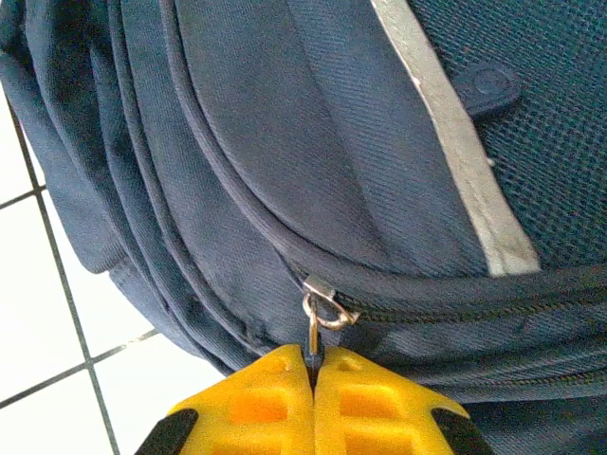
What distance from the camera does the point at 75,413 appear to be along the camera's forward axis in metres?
0.176

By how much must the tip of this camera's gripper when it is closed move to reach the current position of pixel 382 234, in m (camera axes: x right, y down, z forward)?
(0.019, -0.034, 0.006)

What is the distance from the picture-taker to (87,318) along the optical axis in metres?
0.186

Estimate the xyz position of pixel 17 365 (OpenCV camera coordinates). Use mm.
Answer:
(-141, 66, 183)

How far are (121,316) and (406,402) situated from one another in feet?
0.529

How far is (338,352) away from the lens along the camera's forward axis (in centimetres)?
8.7

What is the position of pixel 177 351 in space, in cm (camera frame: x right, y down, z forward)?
(-6.0, 5.7, 17.9)

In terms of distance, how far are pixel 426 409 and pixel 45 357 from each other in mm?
194

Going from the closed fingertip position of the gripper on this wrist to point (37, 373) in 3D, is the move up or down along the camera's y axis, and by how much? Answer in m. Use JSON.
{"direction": "down", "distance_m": 0.035}

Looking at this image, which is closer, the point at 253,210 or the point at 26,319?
the point at 253,210

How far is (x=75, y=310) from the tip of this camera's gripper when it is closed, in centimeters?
15.0

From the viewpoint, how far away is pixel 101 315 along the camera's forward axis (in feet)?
0.609

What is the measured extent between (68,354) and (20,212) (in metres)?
0.084

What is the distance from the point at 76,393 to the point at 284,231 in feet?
0.492

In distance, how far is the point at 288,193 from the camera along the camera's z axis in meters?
0.107

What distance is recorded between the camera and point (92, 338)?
7.22 inches

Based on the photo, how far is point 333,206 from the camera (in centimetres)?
10.4

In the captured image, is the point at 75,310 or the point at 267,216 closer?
the point at 267,216

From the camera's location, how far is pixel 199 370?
0.576 ft

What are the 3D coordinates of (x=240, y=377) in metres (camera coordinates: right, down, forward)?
(-0.013, 0.029, 0.075)

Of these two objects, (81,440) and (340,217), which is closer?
(340,217)

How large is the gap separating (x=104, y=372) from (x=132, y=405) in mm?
21

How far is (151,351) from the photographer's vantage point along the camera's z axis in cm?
18.0

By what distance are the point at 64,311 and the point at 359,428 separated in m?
0.183

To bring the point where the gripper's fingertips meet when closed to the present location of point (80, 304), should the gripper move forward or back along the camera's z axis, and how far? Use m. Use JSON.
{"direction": "forward", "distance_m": 0.095}
